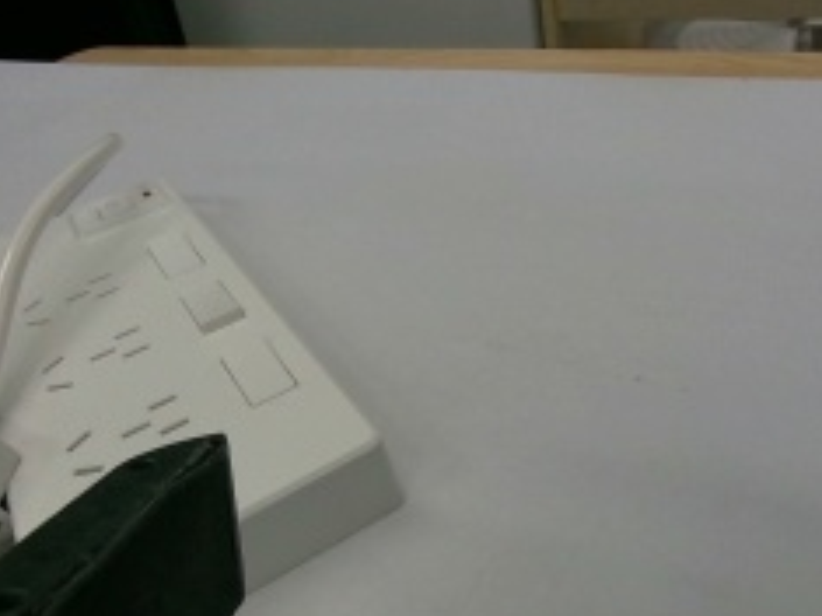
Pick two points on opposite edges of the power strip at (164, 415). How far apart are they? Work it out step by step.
True span: about 9.1 cm
Opposite edges: (18, 537), (282, 318)
Span in pixels = sqrt((282 - 18)^2 + (537 - 318)^2) = 343 px
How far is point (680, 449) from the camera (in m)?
0.203
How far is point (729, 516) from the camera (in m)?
0.185
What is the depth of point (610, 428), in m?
0.213
